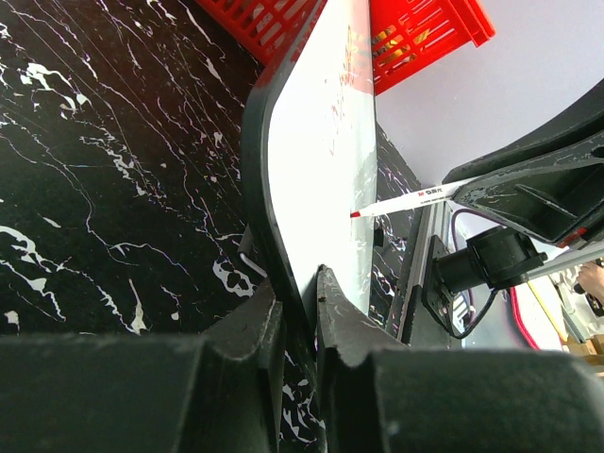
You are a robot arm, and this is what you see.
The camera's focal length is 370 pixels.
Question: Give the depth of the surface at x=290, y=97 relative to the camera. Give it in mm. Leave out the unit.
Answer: 107

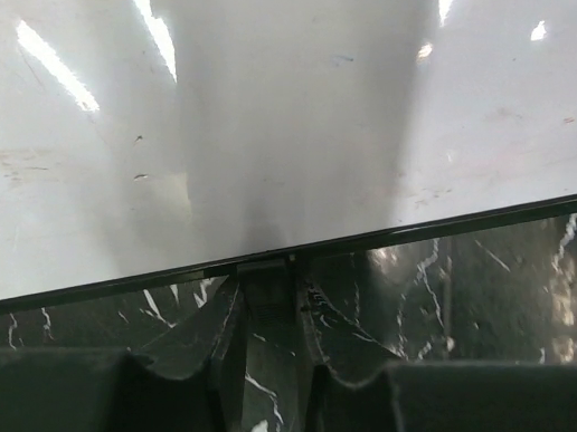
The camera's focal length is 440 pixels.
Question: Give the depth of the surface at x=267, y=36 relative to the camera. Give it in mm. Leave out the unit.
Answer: 90

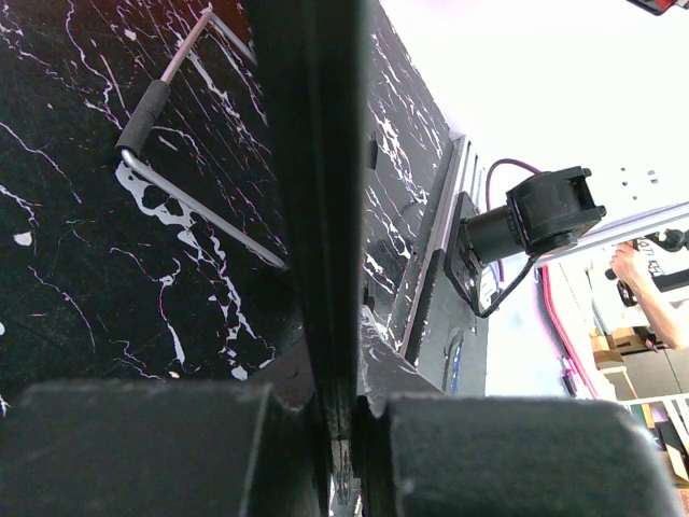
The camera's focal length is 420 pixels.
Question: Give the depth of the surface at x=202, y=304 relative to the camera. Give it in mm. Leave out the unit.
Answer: 209

